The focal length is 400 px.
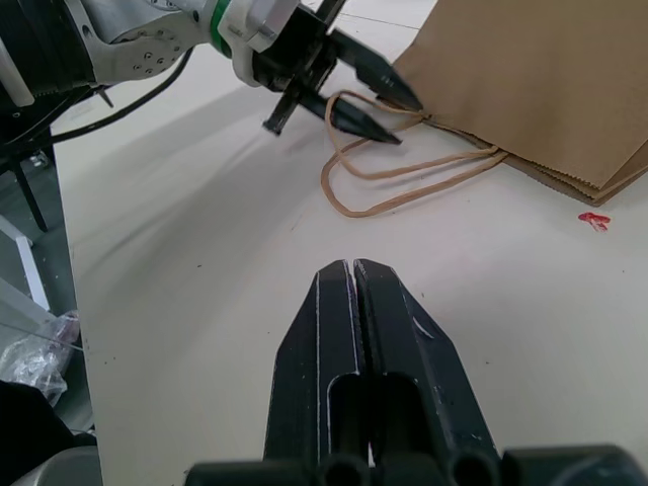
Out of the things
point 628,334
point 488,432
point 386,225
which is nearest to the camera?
point 488,432

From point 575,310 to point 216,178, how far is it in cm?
24.1

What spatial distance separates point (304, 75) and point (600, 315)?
22.5cm

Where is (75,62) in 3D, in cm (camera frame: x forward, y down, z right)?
(23.1, -10.7, -14.3)

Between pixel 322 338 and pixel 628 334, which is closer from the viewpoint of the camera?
pixel 322 338

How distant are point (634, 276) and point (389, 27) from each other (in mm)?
336

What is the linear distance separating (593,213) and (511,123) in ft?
0.23

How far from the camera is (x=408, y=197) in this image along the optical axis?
226 millimetres

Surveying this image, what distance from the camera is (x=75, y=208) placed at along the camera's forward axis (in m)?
0.34

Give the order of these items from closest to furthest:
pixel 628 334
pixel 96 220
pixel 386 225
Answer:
pixel 628 334 < pixel 386 225 < pixel 96 220

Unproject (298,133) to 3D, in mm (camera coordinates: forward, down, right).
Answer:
(307, -85, -16)

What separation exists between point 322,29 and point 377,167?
0.332 ft

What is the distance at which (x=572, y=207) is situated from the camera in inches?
7.51

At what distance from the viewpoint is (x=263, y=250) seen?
23.1 cm

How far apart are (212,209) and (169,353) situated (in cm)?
10.9

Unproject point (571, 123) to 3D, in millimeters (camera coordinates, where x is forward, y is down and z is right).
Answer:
(203, -62, 130)

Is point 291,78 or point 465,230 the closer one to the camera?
point 465,230

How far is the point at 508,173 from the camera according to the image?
0.22 meters

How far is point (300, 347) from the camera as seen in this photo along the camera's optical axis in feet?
0.23

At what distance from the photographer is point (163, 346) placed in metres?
0.20

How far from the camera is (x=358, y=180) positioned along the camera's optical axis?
24.8 centimetres

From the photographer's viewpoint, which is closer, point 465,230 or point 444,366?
point 444,366

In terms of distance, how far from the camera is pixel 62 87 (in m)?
0.24
